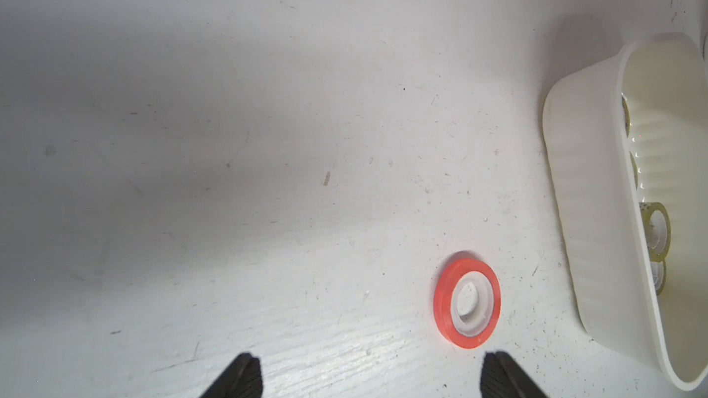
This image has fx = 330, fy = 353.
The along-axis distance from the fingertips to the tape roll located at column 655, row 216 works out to 7.4 inches.
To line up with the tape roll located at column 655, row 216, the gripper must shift right.
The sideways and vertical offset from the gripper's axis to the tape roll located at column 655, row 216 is 9.9 inches right and 3.0 inches down.
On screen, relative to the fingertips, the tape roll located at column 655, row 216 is higher.
